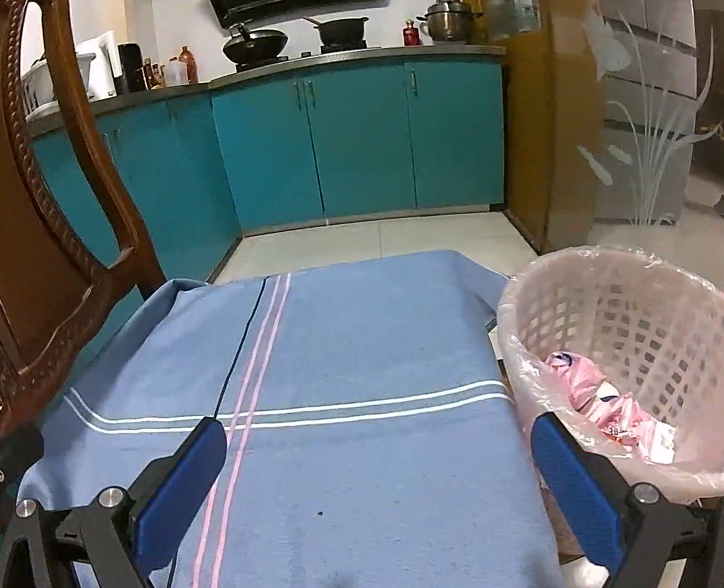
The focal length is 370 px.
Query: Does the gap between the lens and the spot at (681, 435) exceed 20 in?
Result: nope
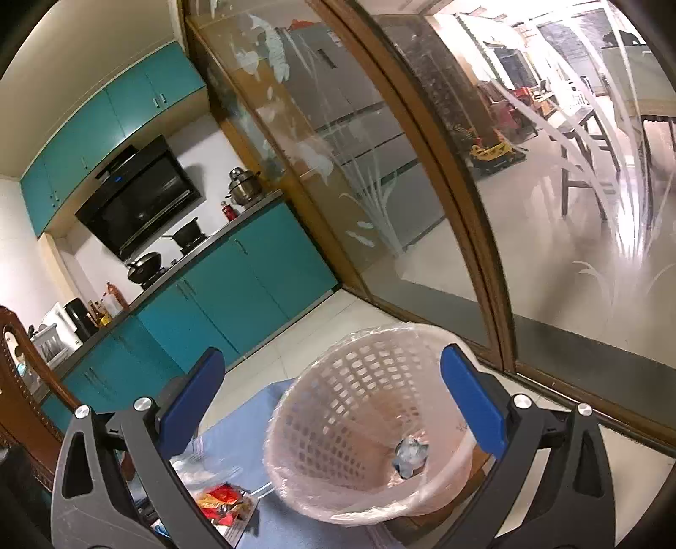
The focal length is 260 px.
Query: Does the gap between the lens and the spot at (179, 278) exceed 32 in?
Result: yep
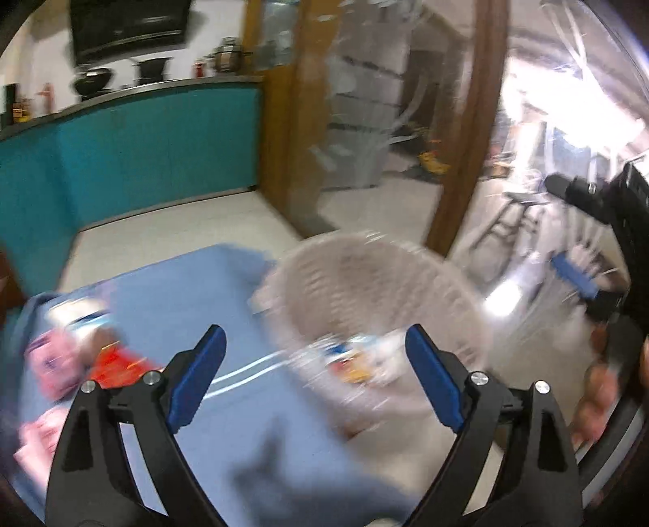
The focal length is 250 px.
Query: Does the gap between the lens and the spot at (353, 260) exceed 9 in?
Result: yep
